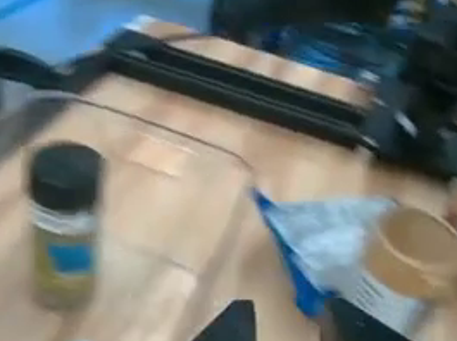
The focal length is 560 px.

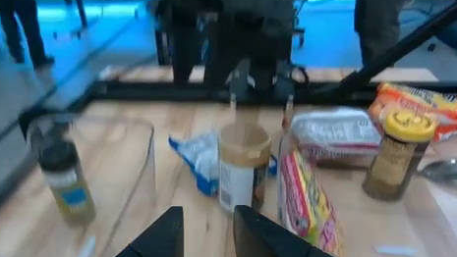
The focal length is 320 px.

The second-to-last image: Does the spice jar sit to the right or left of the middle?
left
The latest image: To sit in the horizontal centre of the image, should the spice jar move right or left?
left
